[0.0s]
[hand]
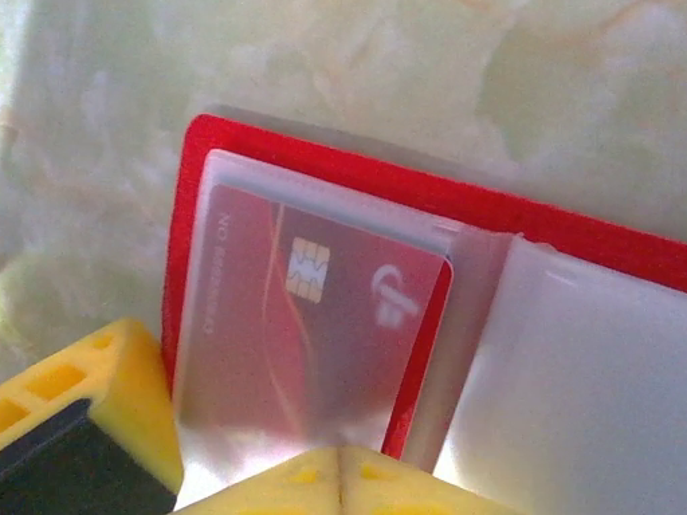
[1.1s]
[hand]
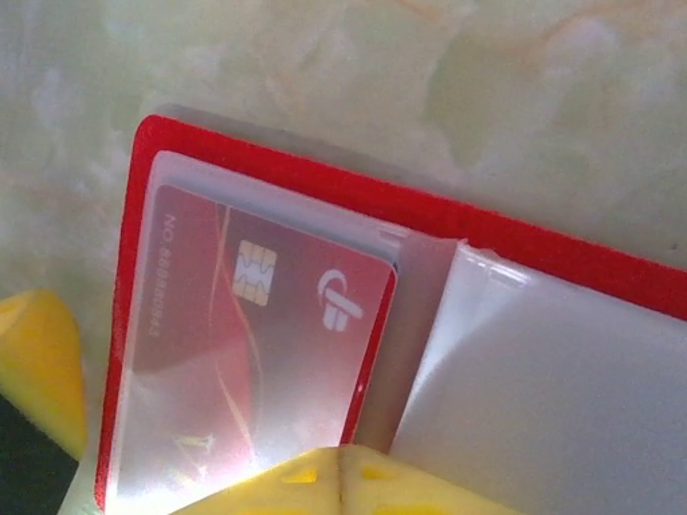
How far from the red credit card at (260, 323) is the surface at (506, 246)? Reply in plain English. The vector from the surface at (506, 246) to the red credit card at (260, 323) has a length of 0.046 m.
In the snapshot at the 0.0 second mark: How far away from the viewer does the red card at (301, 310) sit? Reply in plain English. The red card at (301, 310) appears at a camera distance of 0.098 m.
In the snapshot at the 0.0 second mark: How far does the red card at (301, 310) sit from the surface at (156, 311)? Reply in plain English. Measured point to point, the surface at (156, 311) and the red card at (301, 310) are 0.056 m apart.
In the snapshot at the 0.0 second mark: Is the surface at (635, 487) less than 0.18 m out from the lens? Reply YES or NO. YES.
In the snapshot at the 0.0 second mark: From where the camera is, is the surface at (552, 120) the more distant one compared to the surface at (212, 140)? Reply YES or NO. NO.
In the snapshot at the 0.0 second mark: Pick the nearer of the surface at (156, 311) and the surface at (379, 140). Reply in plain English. Of the surface at (156, 311) and the surface at (379, 140), the camera is closer to the surface at (379, 140).
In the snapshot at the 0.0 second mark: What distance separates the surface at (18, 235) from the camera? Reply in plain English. The distance from the camera to the surface at (18, 235) is 0.168 m.
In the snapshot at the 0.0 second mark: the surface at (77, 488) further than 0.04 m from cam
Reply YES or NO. YES.
